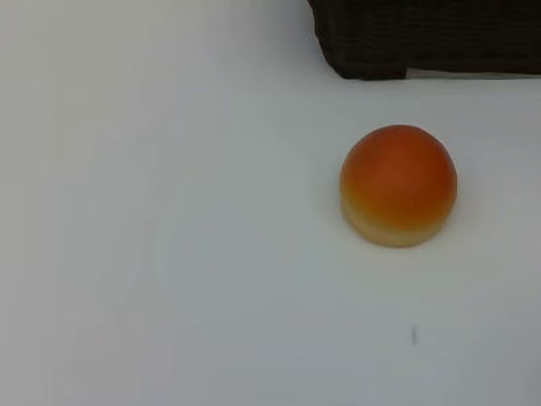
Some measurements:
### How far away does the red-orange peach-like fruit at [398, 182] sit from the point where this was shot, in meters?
~0.422 meters

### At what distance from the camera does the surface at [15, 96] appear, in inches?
~20.8 inches

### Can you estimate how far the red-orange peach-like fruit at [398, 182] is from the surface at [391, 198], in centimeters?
~0.9 centimeters

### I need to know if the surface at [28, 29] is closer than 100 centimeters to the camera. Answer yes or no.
yes

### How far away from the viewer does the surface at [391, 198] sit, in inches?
~16.7 inches

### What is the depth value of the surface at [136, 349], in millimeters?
~414 millimeters

